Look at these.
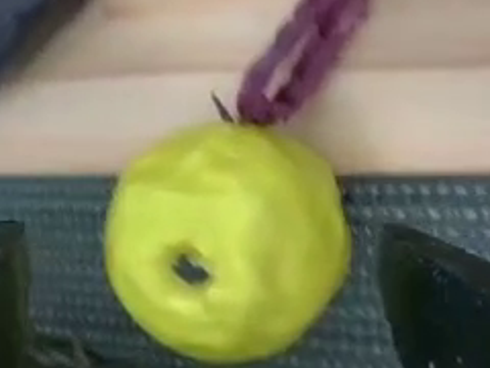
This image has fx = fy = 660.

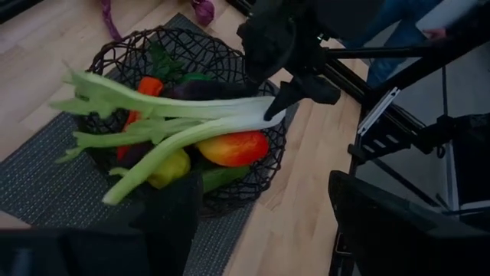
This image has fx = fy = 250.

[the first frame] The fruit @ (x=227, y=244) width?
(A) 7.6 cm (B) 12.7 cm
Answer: (A) 7.6 cm
